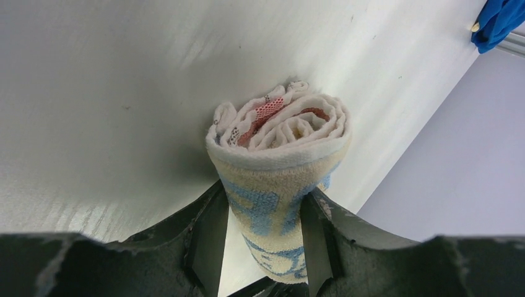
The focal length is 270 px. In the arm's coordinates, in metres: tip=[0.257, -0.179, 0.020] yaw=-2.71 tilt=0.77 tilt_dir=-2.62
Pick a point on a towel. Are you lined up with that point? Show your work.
Towel: pixel (263, 142)
Where the gripper would land, going straight down: (243, 166)
Gap right in the picture: about -0.001 m
Gap up in the picture: about 0.032 m
Picture right, in the arm's axes = (cos(yaw), sin(yaw)) = (cos(-2.71), sin(-2.71)) = (-0.908, -0.418)
Picture up, in the arm's axes = (-sin(yaw), cos(yaw)) = (0.418, -0.908)
Move = gap right * picture right + gap up * picture up = -0.001 * (-0.908, -0.418) + 0.032 * (0.418, -0.908) = (0.014, -0.029) m
Goal = tip + move = (0.257, -0.179) + (0.014, -0.029) = (0.271, -0.208) m
Distance to move = sqrt(0.014^2 + (-0.029)^2) = 0.032 m
Lined up (within 0.02 m)? 0.032 >= 0.02, so no
